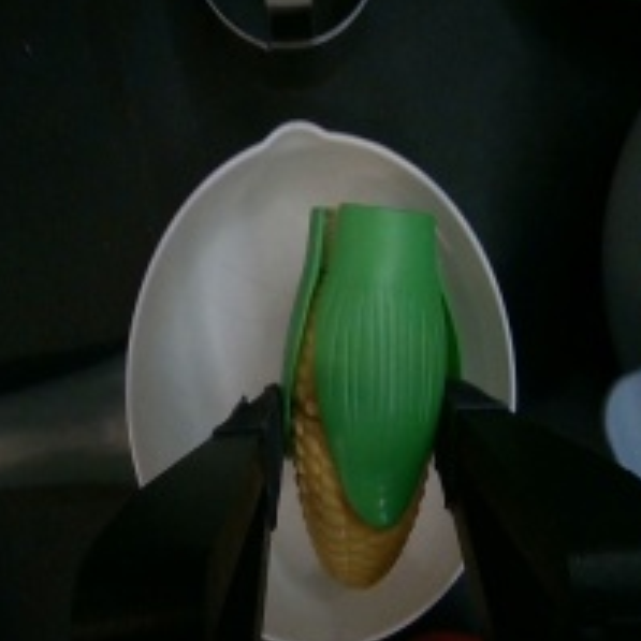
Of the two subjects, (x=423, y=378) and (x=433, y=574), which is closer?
(x=423, y=378)

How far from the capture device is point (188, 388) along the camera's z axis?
0.170 meters

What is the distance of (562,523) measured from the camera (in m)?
0.074

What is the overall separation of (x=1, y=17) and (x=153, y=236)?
74 millimetres

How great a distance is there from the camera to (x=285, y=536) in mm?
177

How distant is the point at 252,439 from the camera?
11.0 cm

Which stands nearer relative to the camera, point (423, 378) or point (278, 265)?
point (423, 378)

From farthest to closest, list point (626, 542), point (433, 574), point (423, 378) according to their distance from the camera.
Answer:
point (433, 574)
point (423, 378)
point (626, 542)

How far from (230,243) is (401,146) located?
2.52 inches

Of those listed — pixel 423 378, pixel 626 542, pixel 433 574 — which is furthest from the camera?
pixel 433 574

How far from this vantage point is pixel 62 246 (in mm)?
175

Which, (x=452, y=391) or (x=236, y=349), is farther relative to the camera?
(x=236, y=349)

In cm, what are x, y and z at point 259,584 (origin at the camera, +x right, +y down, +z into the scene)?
(-1.3, 4.4, 11.0)

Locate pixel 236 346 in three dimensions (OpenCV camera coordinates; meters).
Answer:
(-0.029, 0.007, 0.175)

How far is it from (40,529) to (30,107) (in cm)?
11.0

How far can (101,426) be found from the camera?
168 mm

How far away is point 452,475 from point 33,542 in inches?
5.86

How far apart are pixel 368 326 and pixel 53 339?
0.396ft

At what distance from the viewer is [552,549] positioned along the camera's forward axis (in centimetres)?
7.5

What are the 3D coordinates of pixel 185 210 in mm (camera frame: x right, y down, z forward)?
(-40, -24, 150)

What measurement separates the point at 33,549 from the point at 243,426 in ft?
0.372

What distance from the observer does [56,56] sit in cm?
17.4

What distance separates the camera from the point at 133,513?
83mm
